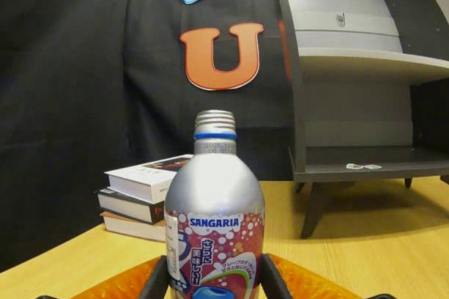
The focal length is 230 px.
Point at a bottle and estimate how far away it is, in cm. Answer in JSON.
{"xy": [214, 234], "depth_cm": 10.7}
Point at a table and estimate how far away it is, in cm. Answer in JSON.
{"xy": [399, 256], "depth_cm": 23.7}
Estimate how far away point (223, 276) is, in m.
0.106
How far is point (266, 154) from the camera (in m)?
0.706
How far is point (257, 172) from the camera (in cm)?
73.0
